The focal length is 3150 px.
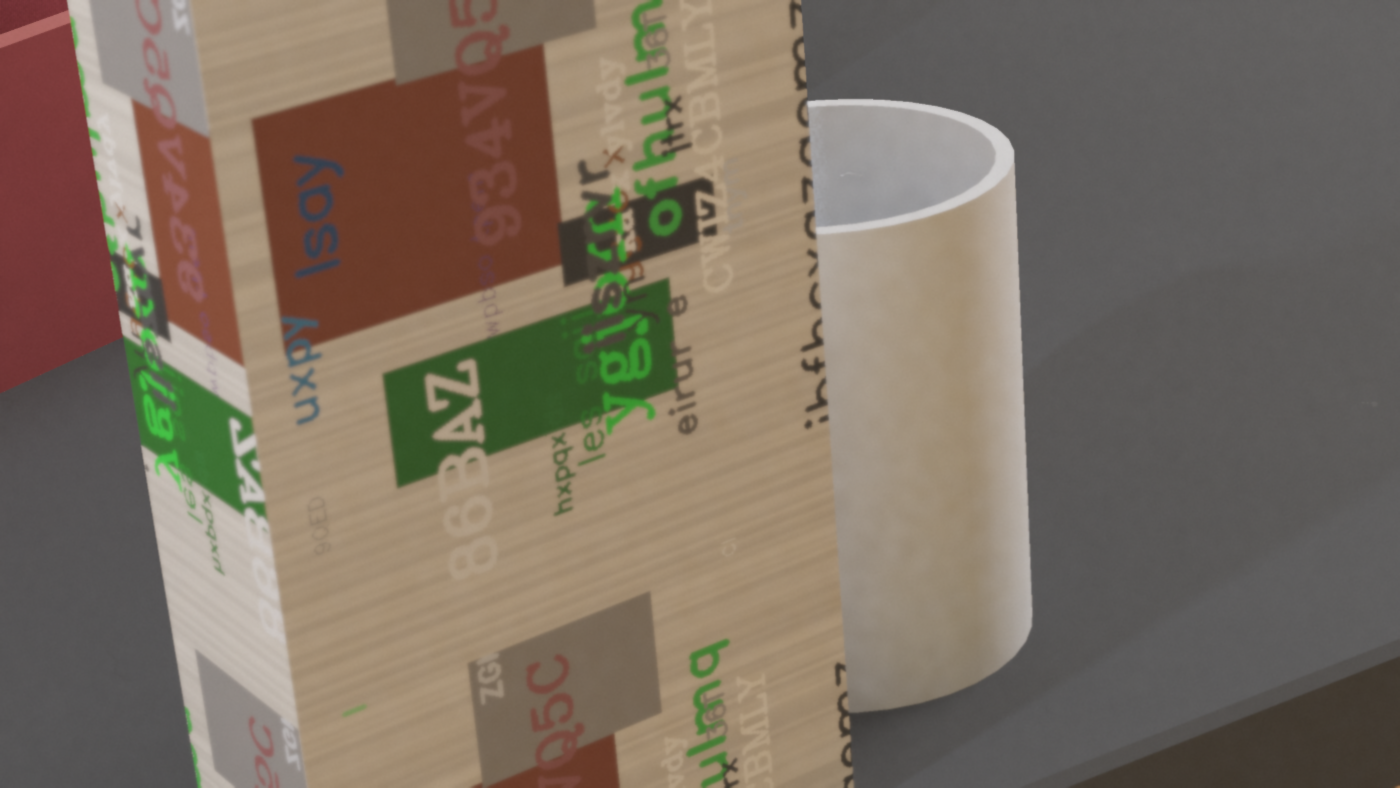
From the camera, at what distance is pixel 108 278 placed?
0.713 meters

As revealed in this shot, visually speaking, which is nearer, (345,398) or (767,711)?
(345,398)

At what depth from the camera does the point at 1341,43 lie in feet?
2.761

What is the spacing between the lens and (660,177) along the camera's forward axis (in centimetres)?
45.0

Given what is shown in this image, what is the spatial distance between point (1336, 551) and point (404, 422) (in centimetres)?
21.4

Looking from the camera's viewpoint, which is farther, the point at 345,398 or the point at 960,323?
the point at 960,323

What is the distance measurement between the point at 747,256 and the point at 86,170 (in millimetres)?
280

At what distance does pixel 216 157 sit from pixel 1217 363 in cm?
30.6

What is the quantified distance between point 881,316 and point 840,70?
351 mm

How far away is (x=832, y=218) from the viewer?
569mm

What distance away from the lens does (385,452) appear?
1.431 ft

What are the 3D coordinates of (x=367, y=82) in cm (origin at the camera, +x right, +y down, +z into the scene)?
(-4.4, -4.1, 41.7)

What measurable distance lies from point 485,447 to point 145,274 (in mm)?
53

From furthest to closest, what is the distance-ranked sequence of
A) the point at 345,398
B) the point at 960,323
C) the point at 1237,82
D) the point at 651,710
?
the point at 1237,82 → the point at 960,323 → the point at 651,710 → the point at 345,398

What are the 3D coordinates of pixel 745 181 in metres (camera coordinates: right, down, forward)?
(0.007, -0.031, 0.459)

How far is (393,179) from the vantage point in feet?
1.390

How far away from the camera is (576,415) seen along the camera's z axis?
17.86 inches

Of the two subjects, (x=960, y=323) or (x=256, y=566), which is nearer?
(x=256, y=566)

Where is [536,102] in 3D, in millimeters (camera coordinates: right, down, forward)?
(-22, -40, 433)

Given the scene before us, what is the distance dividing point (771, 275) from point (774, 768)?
3.24 inches

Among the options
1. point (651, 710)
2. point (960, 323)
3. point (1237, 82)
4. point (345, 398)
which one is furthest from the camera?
point (1237, 82)

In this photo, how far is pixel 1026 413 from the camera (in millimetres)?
645

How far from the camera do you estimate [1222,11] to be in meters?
0.874
